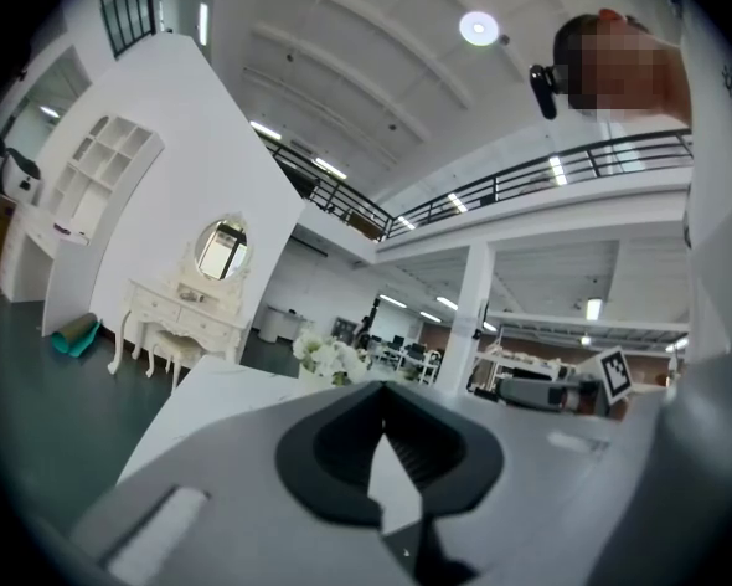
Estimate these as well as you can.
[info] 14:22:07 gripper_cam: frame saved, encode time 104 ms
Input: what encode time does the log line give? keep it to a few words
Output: 104 ms
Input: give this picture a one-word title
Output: workspace
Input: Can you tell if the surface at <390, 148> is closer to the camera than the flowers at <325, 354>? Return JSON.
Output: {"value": false}
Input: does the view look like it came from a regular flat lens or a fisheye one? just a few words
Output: a fisheye lens, strongly curved
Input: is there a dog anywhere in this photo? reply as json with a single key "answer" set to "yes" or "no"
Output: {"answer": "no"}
